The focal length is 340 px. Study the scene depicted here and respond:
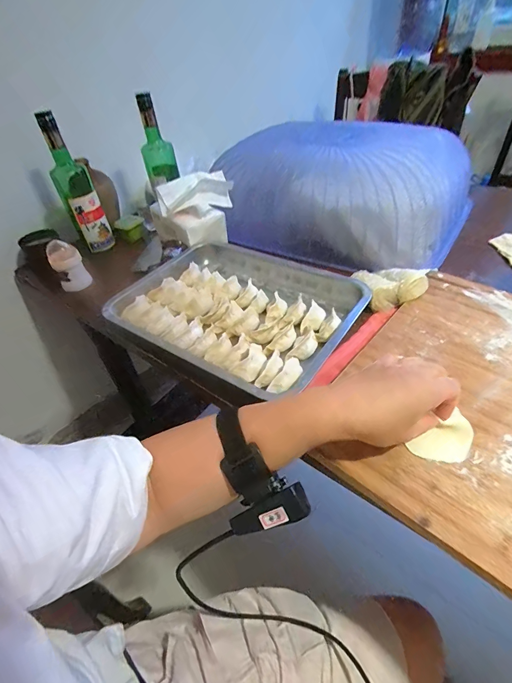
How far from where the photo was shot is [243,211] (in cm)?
69.8

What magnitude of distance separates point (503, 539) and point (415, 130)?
737 mm

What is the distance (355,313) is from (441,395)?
19.8 centimetres

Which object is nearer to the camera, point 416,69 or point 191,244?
point 191,244

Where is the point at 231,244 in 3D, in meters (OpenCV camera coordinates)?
(-0.051, -0.199, 0.705)

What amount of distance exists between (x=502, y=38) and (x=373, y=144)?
136.0 cm

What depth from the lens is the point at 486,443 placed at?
34.6 centimetres

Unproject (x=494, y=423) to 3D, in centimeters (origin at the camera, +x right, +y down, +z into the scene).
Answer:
(25.1, 8.6, 36.3)

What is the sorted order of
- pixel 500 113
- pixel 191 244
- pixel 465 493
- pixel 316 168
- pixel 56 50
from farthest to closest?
pixel 500 113 → pixel 191 244 → pixel 316 168 → pixel 56 50 → pixel 465 493

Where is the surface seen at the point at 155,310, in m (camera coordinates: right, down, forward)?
(-0.161, -0.050, 0.552)

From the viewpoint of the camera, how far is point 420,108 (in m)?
1.048

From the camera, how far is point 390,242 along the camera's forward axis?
1.852ft

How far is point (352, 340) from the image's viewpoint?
496 mm

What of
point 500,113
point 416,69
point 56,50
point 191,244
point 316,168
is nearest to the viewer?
point 56,50

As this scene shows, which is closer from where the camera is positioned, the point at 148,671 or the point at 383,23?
the point at 148,671

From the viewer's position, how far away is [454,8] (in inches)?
56.53

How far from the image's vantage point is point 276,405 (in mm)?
317

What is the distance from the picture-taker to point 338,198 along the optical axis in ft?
1.860

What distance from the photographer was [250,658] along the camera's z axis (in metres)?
0.391

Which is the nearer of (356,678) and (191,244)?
(356,678)

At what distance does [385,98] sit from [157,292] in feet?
3.489

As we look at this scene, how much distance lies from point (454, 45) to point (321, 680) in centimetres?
210.8

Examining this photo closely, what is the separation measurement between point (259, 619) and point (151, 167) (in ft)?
2.700
